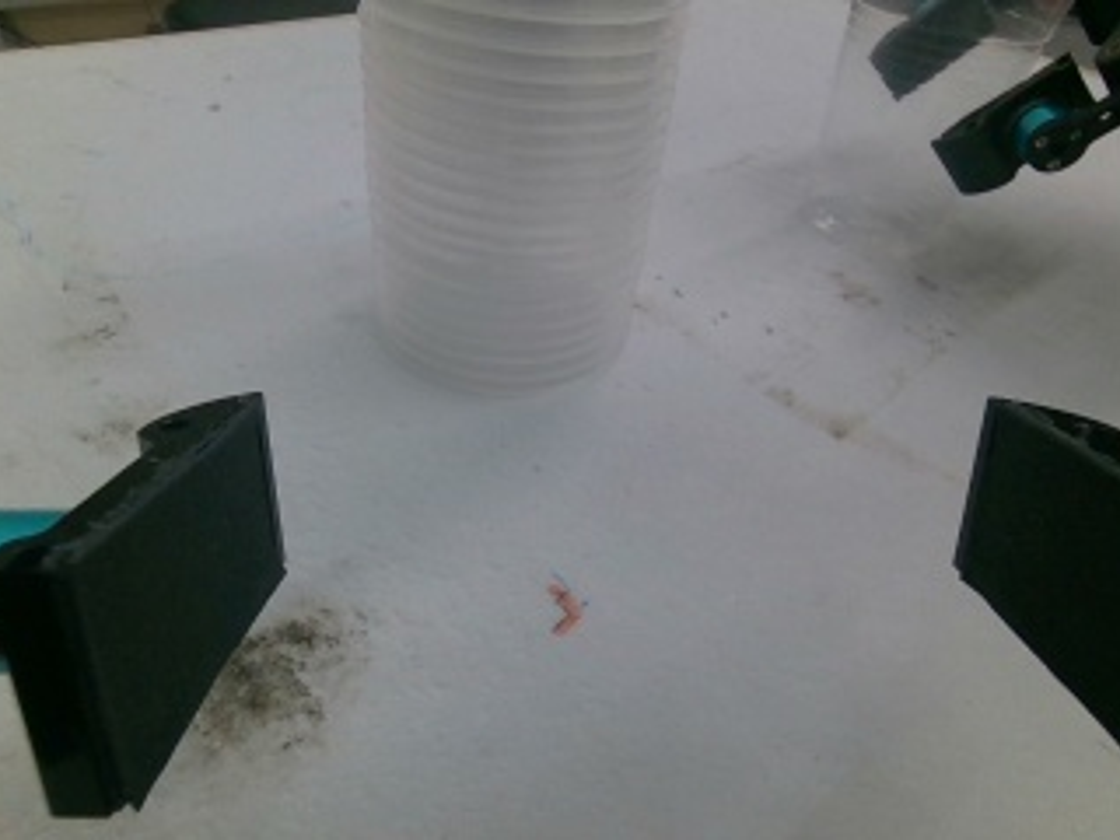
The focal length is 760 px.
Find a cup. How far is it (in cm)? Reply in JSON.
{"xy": [516, 85], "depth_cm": 14.2}
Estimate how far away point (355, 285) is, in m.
0.22
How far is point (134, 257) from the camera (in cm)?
21.6
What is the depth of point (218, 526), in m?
0.08
